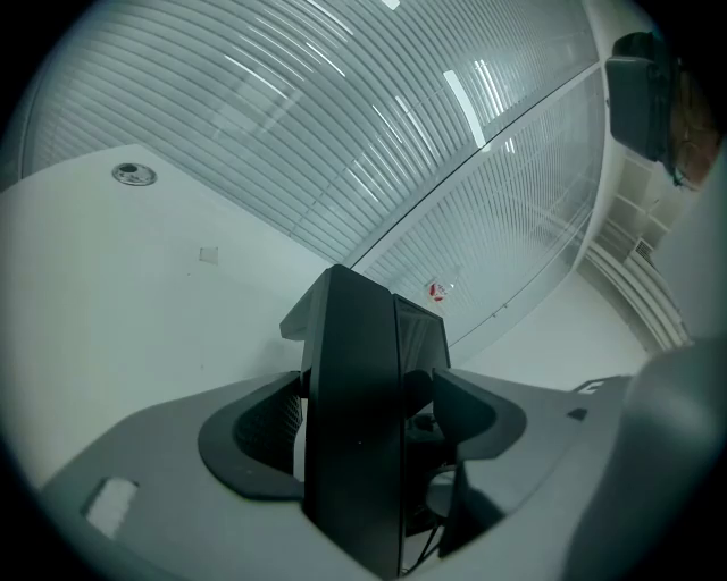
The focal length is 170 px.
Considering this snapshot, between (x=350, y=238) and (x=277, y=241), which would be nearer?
(x=277, y=241)

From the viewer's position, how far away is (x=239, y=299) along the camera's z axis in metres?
0.169

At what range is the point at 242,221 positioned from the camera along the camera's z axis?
238 millimetres

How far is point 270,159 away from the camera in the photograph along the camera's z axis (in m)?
0.232

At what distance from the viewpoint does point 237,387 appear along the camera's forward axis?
6.4 cm

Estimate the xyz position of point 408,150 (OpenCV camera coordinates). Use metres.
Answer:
(0.088, -0.282, 0.284)

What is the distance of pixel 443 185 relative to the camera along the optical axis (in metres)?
0.329

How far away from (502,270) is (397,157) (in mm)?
763

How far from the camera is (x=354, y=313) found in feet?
0.347

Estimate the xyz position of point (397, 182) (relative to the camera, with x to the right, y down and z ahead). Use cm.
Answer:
(6.9, -23.2, 32.8)

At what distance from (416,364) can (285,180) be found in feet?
1.139

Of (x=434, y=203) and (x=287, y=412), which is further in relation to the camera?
(x=434, y=203)

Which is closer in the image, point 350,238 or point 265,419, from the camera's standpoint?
point 265,419

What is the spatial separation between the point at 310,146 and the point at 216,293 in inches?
10.88

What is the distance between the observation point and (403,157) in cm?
29.2

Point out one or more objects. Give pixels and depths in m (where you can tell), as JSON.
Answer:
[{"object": "round cable port", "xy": [134, 173]}, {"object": "telephone", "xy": [354, 339], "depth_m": 0.100}]

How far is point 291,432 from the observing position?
8.2 centimetres

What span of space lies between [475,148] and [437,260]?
33.8 centimetres
